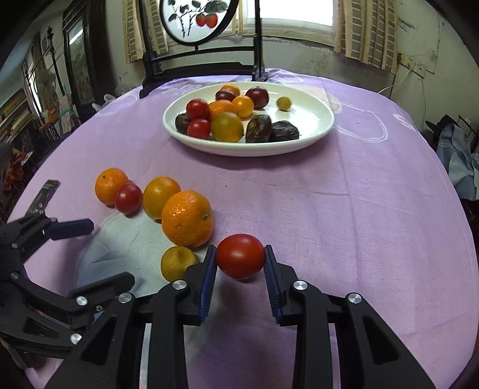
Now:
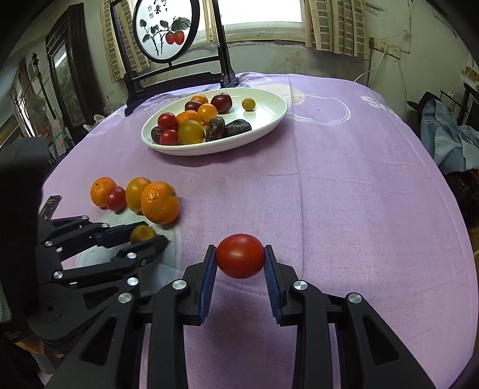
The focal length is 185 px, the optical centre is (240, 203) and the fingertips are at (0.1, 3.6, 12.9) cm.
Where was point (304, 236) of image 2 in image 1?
[359, 269]
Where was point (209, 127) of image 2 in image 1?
[255, 125]
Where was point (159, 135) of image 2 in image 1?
[186, 124]
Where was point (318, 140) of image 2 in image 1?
[364, 157]
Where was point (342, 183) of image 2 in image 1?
[390, 212]
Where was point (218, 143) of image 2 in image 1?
[265, 147]
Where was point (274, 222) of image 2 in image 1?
[329, 251]
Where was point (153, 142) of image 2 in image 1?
[178, 131]
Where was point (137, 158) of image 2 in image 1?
[155, 148]
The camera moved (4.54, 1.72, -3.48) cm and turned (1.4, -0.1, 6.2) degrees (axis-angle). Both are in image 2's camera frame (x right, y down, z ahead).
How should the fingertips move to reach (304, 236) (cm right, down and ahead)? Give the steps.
Same point in image 1: (359, 269)
Lens distortion: too large to triangulate
Depth ≈ 15.5 cm
Right of the camera ≈ 5.7 cm
Down from the camera ≈ 2.9 cm
Offset = (right, down, depth) - fingertips = (5.7, 2.9, 15.5) - (0.1, 3.6, 12.9) = (5.6, -0.7, 2.6) cm
Between the fingers? no
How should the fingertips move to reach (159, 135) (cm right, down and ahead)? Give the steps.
Same point in image 1: (186, 124)
Lens distortion: too large to triangulate
Depth ≈ 25.0 cm
Right of the camera ≈ -12.4 cm
Down from the camera ≈ -10.5 cm
Offset = (right, down, depth) - fingertips = (-12.4, -10.5, 25.0) - (0.1, 3.6, 12.9) = (-12.5, -14.1, 12.1) cm
Between the fingers? no
